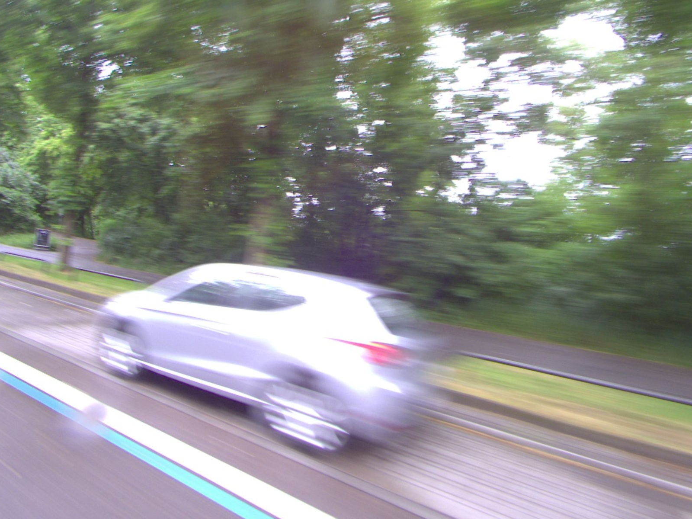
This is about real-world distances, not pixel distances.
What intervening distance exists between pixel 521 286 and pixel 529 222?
1965 millimetres

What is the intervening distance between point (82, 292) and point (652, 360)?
12.6 m

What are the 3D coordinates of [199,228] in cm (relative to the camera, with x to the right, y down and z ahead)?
(-668, -137, 1949)

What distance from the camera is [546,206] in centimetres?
1346

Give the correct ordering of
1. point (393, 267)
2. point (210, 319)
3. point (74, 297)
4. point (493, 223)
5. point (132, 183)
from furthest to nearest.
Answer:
1. point (132, 183)
2. point (393, 267)
3. point (493, 223)
4. point (74, 297)
5. point (210, 319)

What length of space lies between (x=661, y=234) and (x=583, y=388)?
6199 millimetres

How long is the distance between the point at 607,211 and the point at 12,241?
28555mm

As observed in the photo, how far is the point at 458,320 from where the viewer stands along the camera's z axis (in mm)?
11269

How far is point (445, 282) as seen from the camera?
41.2 feet

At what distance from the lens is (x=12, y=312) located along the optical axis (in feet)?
25.4

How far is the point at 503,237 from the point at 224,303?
11.0 m

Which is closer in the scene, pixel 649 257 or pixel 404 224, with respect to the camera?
pixel 649 257

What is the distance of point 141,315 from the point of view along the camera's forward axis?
15.2ft

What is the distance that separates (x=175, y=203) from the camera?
75.4 ft

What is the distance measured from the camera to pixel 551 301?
12.1 meters

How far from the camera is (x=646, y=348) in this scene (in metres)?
9.75

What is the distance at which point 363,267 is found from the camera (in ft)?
51.1

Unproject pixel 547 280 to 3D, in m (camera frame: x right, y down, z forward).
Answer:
(6.14, 0.63, 13.01)

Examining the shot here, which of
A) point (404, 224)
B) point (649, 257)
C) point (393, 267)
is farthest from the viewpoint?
point (404, 224)

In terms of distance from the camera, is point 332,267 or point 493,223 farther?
point 332,267

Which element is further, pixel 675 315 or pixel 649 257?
pixel 675 315

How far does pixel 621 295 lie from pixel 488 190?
14.9 ft

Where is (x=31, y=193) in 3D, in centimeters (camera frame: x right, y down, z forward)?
(-2325, -472, 3163)
